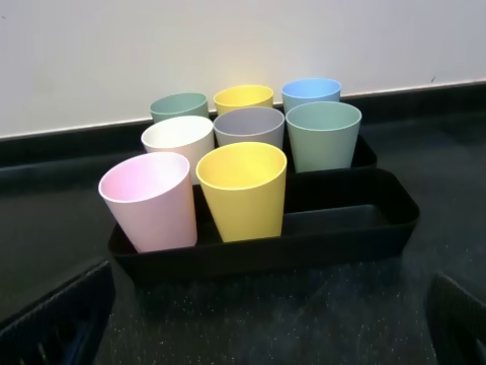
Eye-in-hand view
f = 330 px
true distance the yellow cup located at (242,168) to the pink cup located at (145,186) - 3.5 inches
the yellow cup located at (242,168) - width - 2.5 inches
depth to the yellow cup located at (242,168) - 11.9 inches
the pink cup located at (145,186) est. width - 2.6 inches
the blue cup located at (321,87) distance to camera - 16.3 inches
